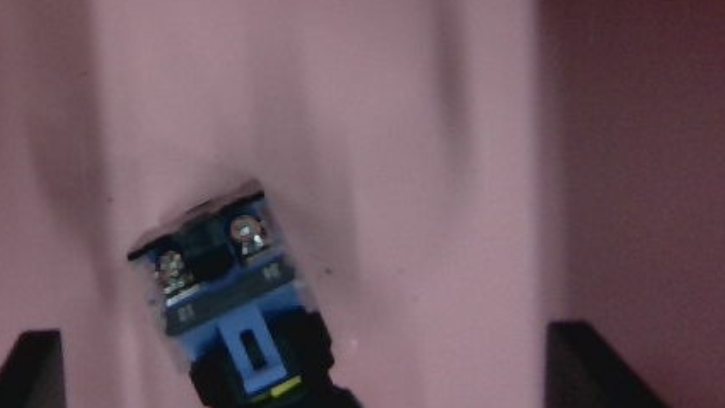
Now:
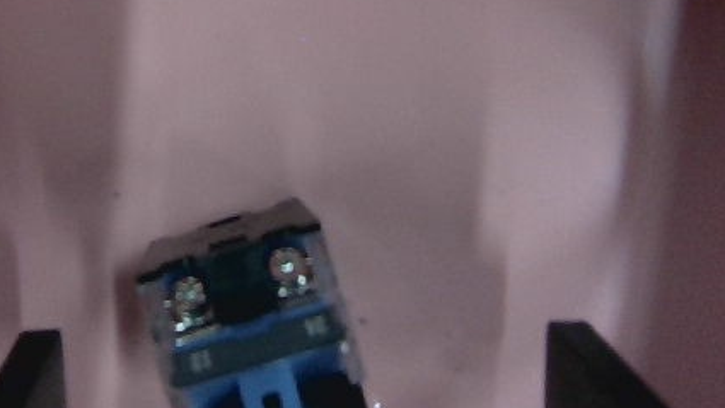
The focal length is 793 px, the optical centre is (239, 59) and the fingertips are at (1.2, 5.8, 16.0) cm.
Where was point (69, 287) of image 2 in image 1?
[82, 276]
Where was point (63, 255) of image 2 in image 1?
[74, 252]
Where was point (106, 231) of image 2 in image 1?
[106, 228]
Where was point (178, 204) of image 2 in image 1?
[160, 198]
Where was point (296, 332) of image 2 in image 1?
[257, 279]
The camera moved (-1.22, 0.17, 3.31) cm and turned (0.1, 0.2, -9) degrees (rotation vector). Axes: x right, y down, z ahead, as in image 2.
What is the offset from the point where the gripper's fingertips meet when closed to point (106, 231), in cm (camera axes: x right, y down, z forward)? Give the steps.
Match in image 1: (106, 228)
Lens distortion: small
Without the rotation = (106, 228) rotated by (-0.1, -0.2, 9) degrees = (78, 206)
Disparity in x = 78 - 106 = -28 px
Pixels from centre = 78 - 239 = -161 px
Depth = (focal length · move right - pixels from centre · move ahead) / disparity = (793 · (-1.22) - (-161) · 3.31) / (-28) = (-967.46 - (-532.91)) / (-28) = -434.55 / (-28) = 15.5 cm
Right of the camera = (x - centre x) · depth / focal length = (106 - 239) · 15.5 / 793 = -2.6 cm
Down from the camera = (y - centre y) · depth / focal length = (231 - 59) · 15.5 / 793 = 3.4 cm
From the fingertips = (right, down, depth) - fingertips = (-2.6, 3.4, 15.5) - (1.2, 5.8, 16.0) = (-3.8, -2.4, -0.5) cm
If I closed now, would that point be between the fingertips? no
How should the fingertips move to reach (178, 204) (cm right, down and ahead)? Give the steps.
Match in image 1: (160, 198)
Lens distortion: small
Without the rotation = (160, 198) rotated by (-0.1, -0.2, 9) degrees = (136, 185)
Disparity in x = 136 - 178 = -42 px
Pixels from centre = 136 - 239 = -103 px
Depth = (focal length · move right - pixels from centre · move ahead) / disparity = (793 · (-1.22) - (-103) · 3.31) / (-42) = (-967.46 - (-340.93)) / (-42) = -626.53 / (-42) = 14.9 cm
Right of the camera = (x - centre x) · depth / focal length = (178 - 239) · 14.9 / 793 = -1.1 cm
Down from the camera = (y - centre y) · depth / focal length = (204 - 59) · 14.9 / 793 = 2.7 cm
From the fingertips = (right, down, depth) - fingertips = (-1.1, 2.7, 14.9) - (1.2, 5.8, 16.0) = (-2.3, -3.1, -1.1) cm
If I closed now, would that point be between the fingertips? no
